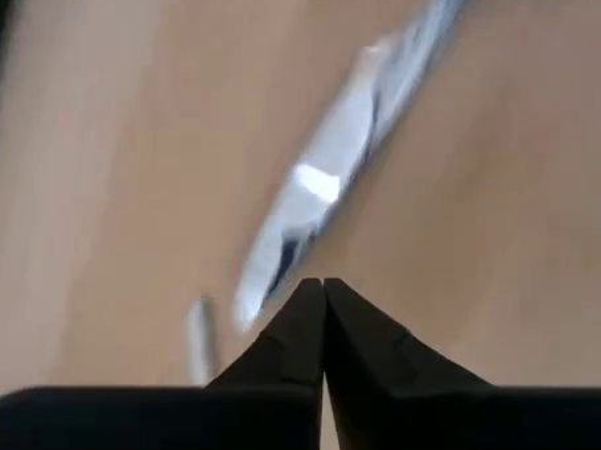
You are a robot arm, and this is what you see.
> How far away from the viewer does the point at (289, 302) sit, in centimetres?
8.9 centimetres
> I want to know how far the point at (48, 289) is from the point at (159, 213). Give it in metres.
0.064 metres
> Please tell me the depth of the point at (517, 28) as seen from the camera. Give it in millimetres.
132 millimetres
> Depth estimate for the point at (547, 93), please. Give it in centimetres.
13.3 centimetres
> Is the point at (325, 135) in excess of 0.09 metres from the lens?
yes
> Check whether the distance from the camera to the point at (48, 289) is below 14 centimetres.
no
